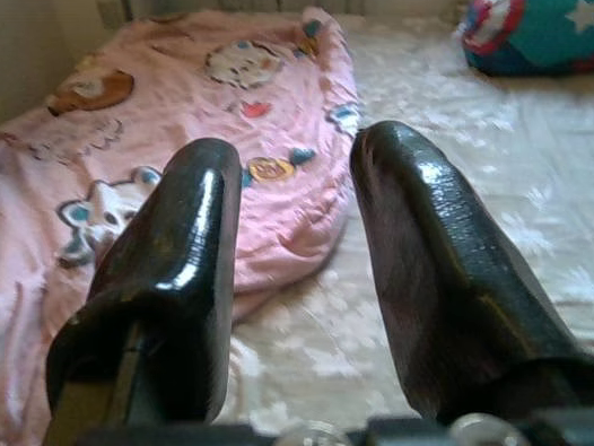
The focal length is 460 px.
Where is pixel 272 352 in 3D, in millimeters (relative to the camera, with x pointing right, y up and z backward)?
(-25, -134, -463)

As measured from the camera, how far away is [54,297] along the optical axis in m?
0.397

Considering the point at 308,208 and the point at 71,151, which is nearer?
the point at 308,208

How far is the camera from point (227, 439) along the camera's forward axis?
0.179 feet

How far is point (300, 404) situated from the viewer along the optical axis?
0.420 meters

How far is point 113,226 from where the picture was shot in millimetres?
576

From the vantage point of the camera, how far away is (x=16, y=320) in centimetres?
38.2

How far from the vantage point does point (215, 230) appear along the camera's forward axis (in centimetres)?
6.9

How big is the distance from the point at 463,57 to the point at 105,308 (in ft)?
3.682

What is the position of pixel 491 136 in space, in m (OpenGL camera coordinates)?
(0.338, 0.150, -0.788)

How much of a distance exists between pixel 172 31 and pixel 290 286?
83.0 cm

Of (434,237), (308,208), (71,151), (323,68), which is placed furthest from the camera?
(323,68)

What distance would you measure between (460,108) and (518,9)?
0.240 meters

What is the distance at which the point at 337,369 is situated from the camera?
0.449m

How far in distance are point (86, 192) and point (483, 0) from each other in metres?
0.848

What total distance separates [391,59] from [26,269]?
0.861 meters

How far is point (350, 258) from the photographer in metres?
0.567

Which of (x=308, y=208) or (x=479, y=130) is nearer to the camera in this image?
(x=308, y=208)

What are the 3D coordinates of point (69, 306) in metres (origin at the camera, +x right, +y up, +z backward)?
(-0.199, -0.073, -0.390)

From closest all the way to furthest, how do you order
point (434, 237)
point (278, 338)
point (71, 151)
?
point (434, 237) → point (278, 338) → point (71, 151)

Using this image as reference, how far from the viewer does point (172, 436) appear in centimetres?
5.5

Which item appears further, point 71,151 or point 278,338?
point 71,151

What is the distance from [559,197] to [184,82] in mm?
694
